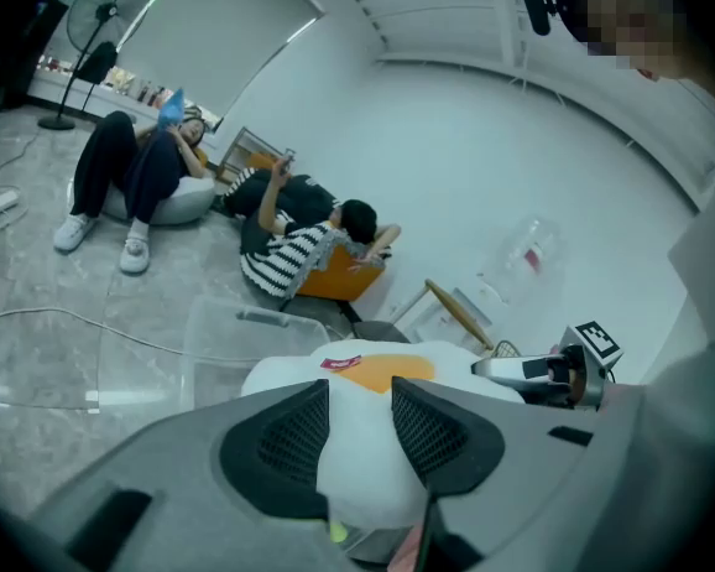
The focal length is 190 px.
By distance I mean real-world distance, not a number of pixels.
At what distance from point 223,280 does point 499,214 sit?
1.66m

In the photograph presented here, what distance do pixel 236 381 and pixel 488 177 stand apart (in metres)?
1.79

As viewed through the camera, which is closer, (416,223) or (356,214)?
(356,214)

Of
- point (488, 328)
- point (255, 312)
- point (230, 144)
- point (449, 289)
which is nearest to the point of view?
point (255, 312)

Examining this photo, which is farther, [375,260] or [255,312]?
[375,260]

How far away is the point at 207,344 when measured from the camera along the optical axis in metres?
0.47

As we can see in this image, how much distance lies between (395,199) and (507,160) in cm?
90.4

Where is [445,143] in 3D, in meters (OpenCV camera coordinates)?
(0.719, -1.165, 1.225)

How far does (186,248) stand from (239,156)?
68.06 inches

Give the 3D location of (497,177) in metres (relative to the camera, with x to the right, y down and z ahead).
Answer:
(0.962, -0.745, 1.003)

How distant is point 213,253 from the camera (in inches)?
36.49

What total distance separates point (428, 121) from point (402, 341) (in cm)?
187.6

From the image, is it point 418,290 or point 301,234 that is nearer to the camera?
point 301,234

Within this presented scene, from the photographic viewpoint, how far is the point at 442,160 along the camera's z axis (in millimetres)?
1231

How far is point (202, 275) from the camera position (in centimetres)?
76.2

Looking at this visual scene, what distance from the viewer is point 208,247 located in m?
0.93

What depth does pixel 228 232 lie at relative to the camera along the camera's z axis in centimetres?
117.9

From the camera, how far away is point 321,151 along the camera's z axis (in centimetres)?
199.9

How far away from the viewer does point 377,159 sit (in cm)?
154.8

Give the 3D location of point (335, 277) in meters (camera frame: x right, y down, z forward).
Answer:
(-0.124, -0.046, 1.064)

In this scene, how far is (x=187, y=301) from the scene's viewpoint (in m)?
0.61

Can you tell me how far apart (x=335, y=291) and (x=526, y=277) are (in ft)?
3.50

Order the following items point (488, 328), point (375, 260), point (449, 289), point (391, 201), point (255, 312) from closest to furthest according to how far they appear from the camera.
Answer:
point (255, 312) < point (488, 328) < point (449, 289) < point (375, 260) < point (391, 201)
